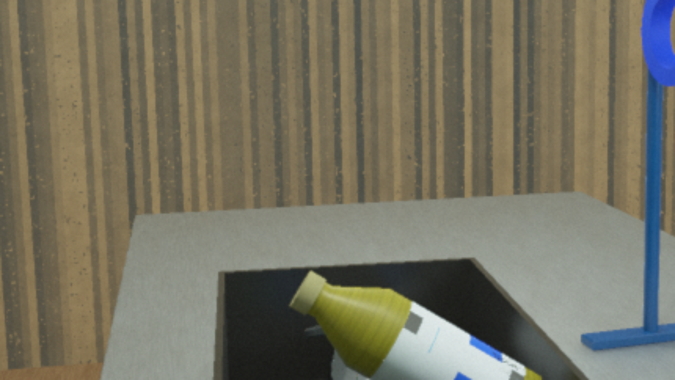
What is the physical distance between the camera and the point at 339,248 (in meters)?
1.708

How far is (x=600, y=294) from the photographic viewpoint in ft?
4.597

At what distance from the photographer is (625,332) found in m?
1.203

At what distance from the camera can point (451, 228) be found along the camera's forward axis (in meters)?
1.832

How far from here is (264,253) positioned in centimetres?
169.3

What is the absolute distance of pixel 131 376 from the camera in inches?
45.86

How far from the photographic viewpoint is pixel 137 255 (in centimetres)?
171.0

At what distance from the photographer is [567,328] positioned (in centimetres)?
126.2

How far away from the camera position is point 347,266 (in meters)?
1.103
